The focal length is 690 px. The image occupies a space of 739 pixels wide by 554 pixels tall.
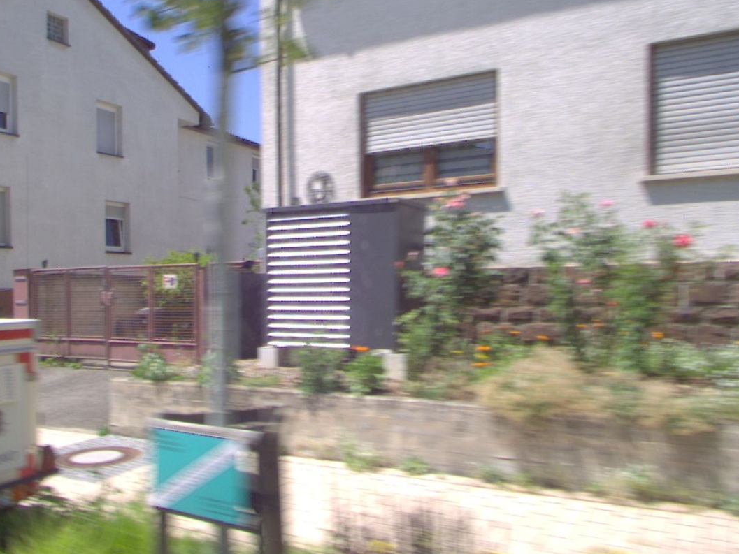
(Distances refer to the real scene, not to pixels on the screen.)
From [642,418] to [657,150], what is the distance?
11.8 feet

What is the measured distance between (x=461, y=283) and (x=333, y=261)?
5.01 feet

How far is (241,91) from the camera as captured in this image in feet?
8.14

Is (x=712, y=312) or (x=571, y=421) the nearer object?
(x=571, y=421)

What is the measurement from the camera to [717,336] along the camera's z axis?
275 inches

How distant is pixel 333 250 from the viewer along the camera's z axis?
6.87 metres

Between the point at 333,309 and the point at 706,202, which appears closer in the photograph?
the point at 333,309

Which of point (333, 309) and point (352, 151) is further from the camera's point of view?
point (352, 151)

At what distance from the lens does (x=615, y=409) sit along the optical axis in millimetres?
4778

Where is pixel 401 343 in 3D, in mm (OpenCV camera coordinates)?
(295, 609, 6570)

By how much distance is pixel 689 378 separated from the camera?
6.35m

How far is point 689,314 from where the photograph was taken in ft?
23.3

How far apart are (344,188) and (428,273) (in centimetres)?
230

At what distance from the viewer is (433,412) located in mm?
5329

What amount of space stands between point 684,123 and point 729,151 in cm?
50

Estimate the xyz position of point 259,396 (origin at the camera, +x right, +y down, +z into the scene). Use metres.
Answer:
(-0.98, 1.03, 6.03)

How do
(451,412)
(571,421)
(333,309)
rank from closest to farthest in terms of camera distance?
(571,421) < (451,412) < (333,309)

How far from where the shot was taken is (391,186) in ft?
28.7

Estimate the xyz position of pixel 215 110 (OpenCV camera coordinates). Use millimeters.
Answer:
(-551, -570, 2426)

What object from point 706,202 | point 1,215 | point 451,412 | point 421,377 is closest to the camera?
point 451,412

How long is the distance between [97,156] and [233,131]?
18266mm

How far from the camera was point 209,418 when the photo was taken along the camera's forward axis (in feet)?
20.6

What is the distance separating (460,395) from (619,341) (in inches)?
64.1
